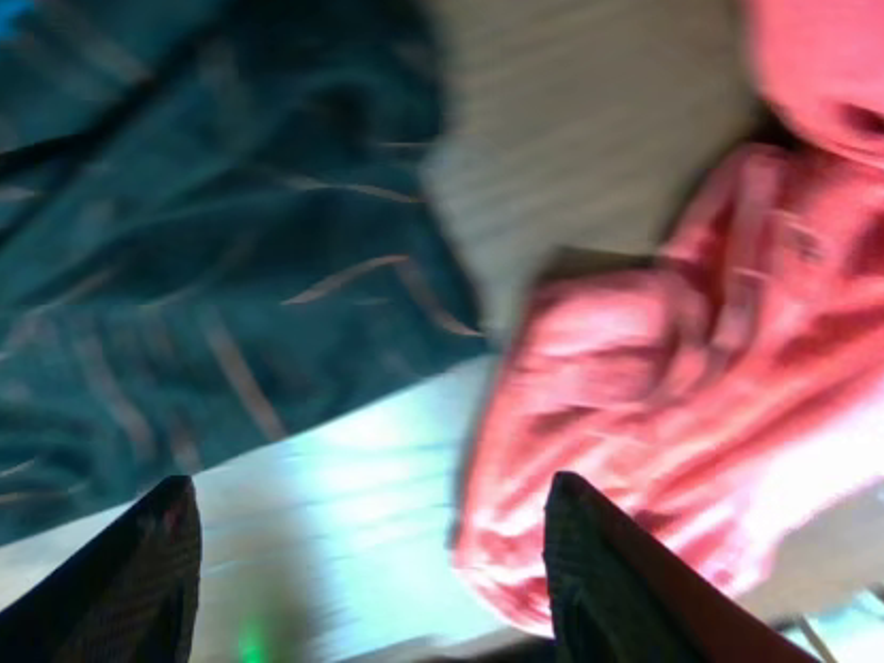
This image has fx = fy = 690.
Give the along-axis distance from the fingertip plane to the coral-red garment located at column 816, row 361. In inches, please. 4.5
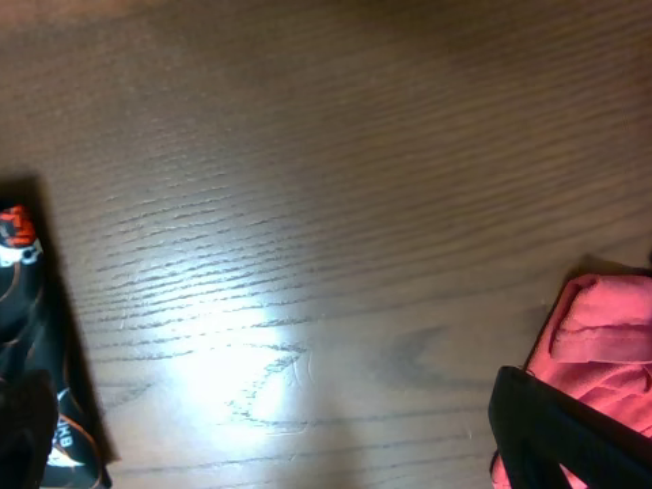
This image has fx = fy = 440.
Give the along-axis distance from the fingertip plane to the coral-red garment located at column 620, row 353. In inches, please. 4.2
